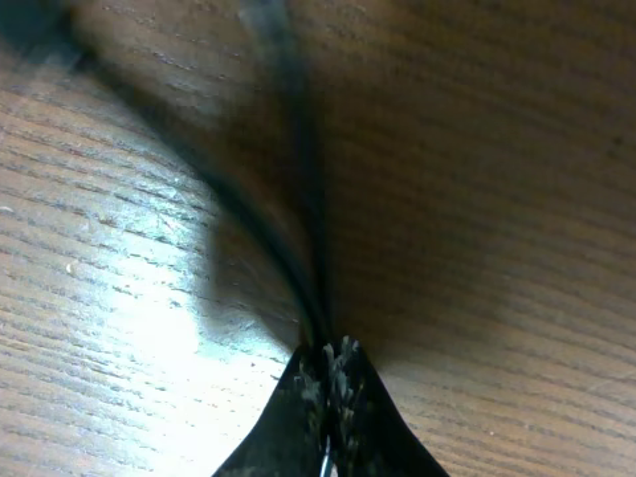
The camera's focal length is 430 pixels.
What is the direct line distance between pixel <292, 84> and pixel <194, 129>, in cm? Answer: 2.0
When you look at this picture and think about how far things are from the camera, which would you say is nearer, pixel <630, 447> or pixel <194, 129>? Answer: pixel <194, 129>
Check whether the distance from the camera to pixel <265, 137> is below 4 cm. Answer: Nope
What's the camera's distance to pixel <628, 119>, in cm? Answer: 7.8
Pixel <408, 146> from pixel <628, 119>, distance, in cm? Answer: 4.1
What distance separates pixel <408, 146> from the camera, in cm? Answer: 8.0
In three-dimensional space, how far apart are pixel <630, 447> and pixel <265, 137>, in cm? Answer: 11.5
what depth is pixel <292, 84> at
Report lengths in cm. Answer: 7.6
